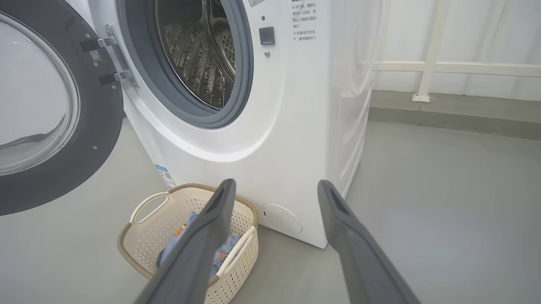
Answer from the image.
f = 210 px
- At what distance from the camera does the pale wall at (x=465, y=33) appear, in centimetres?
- 81.0cm
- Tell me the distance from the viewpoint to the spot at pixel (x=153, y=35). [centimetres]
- 48.4cm
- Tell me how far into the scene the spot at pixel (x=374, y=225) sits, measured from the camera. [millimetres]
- 557mm
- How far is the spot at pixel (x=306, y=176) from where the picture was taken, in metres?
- 0.385m
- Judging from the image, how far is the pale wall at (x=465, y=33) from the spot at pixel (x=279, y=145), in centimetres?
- 104.4cm
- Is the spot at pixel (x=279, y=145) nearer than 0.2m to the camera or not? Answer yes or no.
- no
